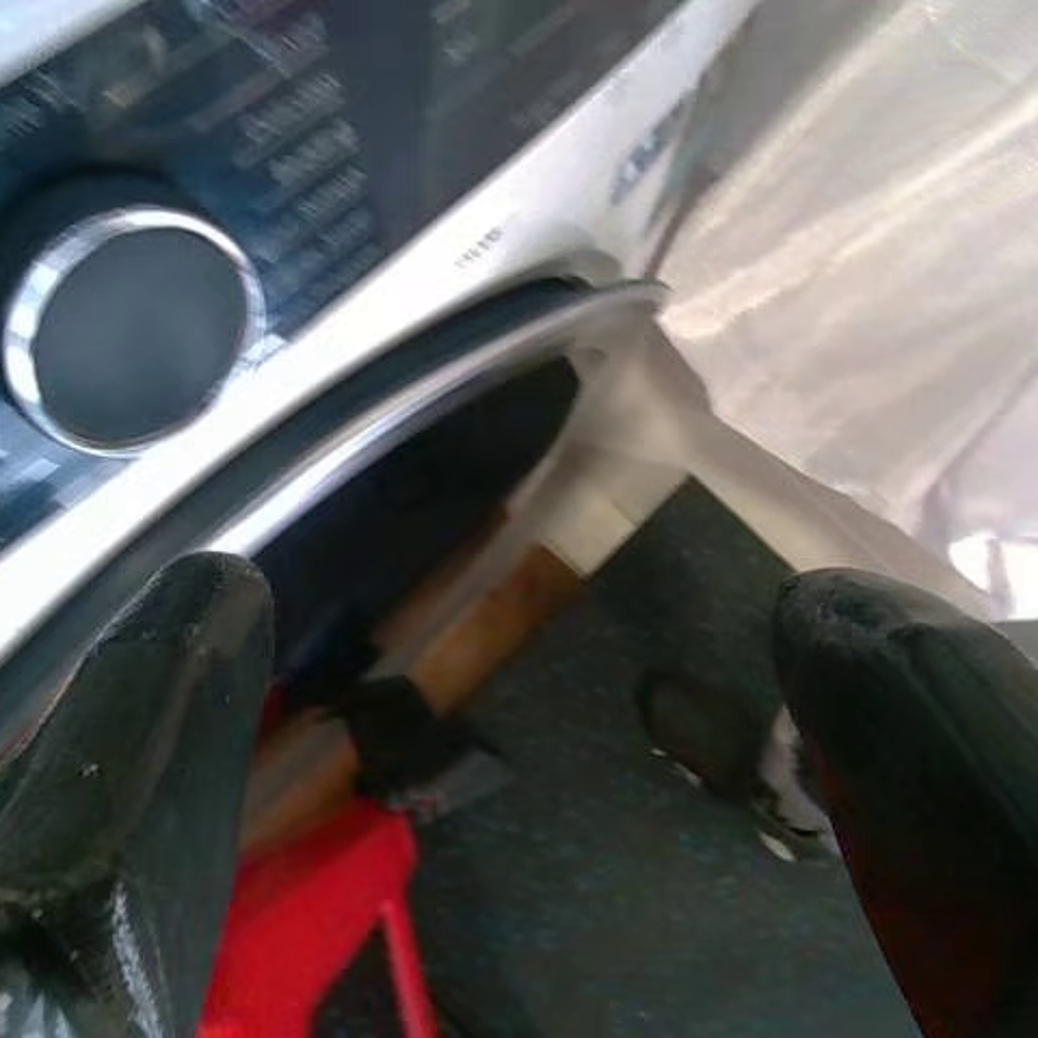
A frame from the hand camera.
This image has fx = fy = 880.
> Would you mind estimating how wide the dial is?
4.7 cm.
